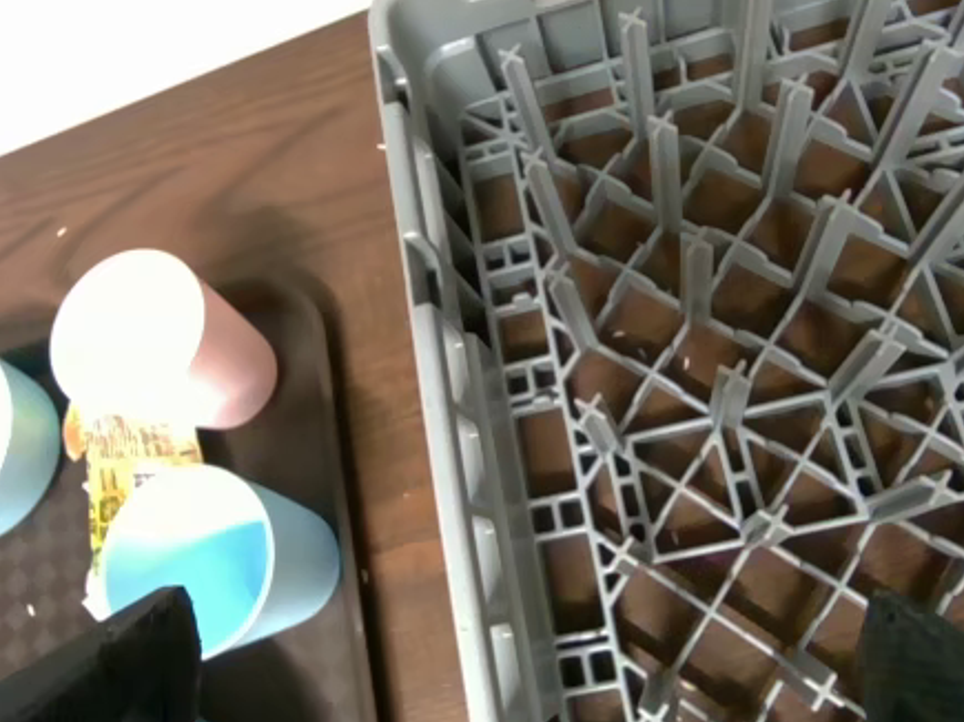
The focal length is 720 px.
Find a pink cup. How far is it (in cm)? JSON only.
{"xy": [162, 357], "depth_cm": 32.0}
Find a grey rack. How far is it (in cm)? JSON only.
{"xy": [823, 233], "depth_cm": 27.4}
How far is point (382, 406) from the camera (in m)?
0.375
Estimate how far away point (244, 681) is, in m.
0.350
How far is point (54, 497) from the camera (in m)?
0.397
